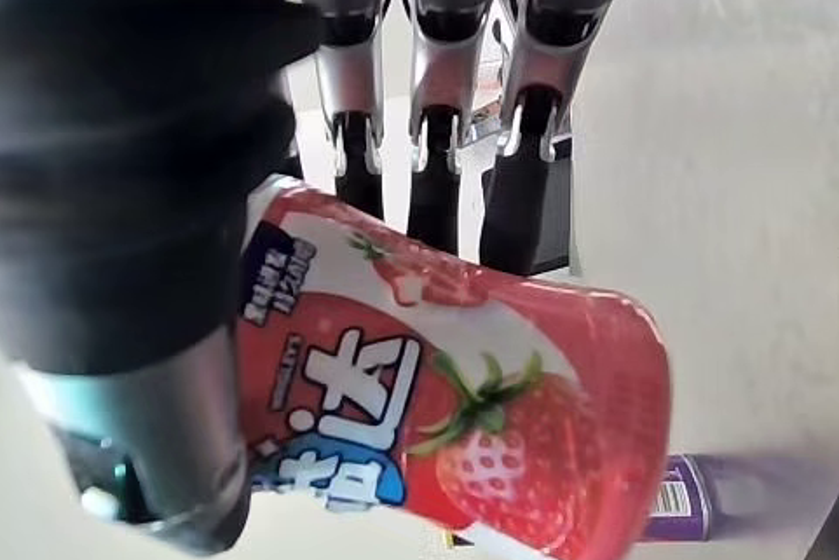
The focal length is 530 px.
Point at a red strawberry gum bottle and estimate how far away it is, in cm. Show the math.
Pixel: (489, 403)
Edges: (401, 508), (478, 267)
Apparent size = sqrt((478 - 401)^2 + (508 - 267)^2) = 253 px
Actual size: about 4.8 cm
Depth = focal length * actual size / apparent size = 530 * 4.8 / 253 = 10.1 cm
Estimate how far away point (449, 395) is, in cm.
9.5
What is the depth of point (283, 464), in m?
0.094
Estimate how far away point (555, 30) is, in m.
0.118
